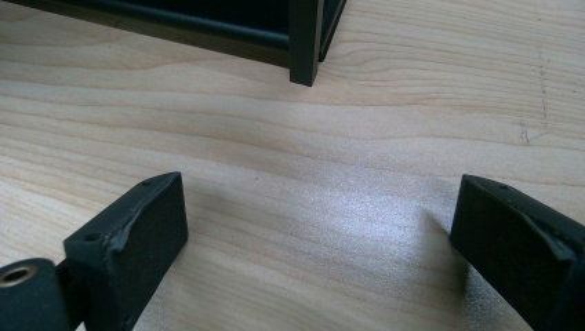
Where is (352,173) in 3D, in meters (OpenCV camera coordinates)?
(0.030, 0.004, 0.150)

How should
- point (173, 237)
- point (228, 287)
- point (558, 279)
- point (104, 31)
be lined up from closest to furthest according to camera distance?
point (558, 279) < point (173, 237) < point (228, 287) < point (104, 31)

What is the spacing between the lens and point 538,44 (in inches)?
6.84

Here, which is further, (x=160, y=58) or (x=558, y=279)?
(x=160, y=58)

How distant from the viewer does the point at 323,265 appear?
0.136 metres

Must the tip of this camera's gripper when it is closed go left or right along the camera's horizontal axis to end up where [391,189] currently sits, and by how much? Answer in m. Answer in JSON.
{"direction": "right", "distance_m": 0.040}

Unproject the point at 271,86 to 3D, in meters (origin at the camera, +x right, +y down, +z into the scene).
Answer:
(-0.012, -0.045, 0.172)

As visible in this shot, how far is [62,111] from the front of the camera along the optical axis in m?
0.171

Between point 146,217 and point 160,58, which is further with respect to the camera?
point 160,58

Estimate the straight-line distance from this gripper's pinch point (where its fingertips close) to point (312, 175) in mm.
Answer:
39

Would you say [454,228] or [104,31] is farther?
[104,31]

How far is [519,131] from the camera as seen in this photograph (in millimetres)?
153

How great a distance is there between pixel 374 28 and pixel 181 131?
0.432 feet

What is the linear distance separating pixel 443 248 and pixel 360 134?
0.067 m

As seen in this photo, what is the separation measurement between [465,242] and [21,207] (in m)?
0.202

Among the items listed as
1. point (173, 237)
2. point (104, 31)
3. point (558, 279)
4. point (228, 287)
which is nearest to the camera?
point (558, 279)

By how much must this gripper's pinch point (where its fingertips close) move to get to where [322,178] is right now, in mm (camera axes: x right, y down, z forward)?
(6, 0, 38)

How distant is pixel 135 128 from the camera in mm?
164

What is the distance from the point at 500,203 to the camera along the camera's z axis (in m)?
0.078

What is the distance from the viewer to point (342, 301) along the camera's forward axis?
130 mm

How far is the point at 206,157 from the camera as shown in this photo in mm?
158

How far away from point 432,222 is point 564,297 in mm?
77

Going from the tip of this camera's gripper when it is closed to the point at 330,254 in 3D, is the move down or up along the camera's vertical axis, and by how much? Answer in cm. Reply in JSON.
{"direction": "down", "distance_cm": 3.4}

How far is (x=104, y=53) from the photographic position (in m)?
0.185

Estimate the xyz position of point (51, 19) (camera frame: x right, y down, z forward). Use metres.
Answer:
(-0.161, -0.097, 0.199)

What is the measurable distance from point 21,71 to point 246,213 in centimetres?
17.0
